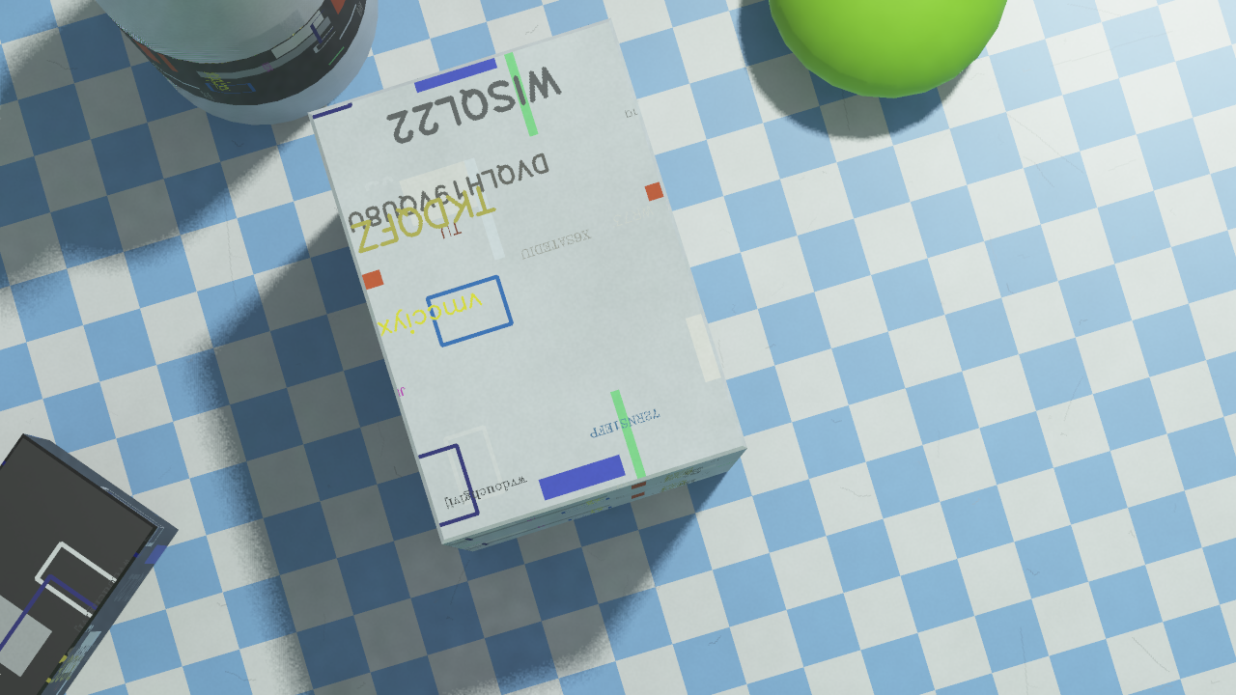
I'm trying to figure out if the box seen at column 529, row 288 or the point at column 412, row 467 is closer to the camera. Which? The box seen at column 529, row 288
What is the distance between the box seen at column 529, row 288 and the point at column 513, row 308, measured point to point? 0.6 centimetres
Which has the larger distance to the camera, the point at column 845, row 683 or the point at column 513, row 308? The point at column 845, row 683
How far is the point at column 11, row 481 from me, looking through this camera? 92.2 centimetres
